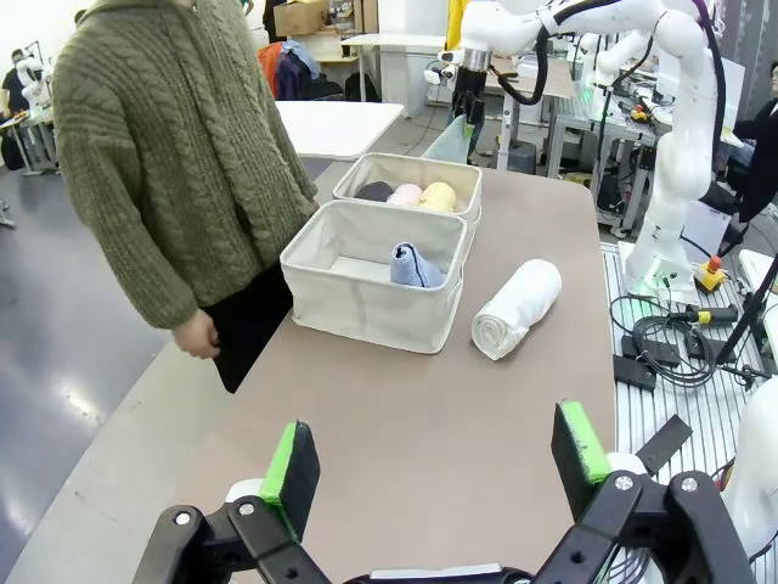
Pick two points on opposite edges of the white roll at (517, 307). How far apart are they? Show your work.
Real size ≈ 8.0 cm
Opposite edges: (498, 290), (533, 322)
Apparent size = √((533 − 498)² + (322 − 290)²) = 47 px
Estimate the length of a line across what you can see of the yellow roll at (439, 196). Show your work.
Real size ≈ 7.4 cm
Opposite edges: (424, 194), (456, 199)
Apparent size = √((456 − 424)² + (199 − 194)²) = 32 px
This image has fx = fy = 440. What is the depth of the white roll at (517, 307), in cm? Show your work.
Depth = focal length × real size ÷ apparent size = 440 × 8.0 ÷ 47 = 74.9 cm
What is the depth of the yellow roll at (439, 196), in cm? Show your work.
Depth = focal length × real size ÷ apparent size = 440 × 7.4 ÷ 32 = 101.8 cm
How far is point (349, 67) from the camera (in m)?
3.64
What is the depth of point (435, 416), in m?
0.64
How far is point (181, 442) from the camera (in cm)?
153.8
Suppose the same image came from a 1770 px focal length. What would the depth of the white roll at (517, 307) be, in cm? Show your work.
Depth = focal length × real size ÷ apparent size = 1770 × 8.0 ÷ 47 = 301.3 cm
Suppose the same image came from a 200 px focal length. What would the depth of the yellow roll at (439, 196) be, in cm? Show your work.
Depth = focal length × real size ÷ apparent size = 200 × 7.4 ÷ 32 = 46.2 cm
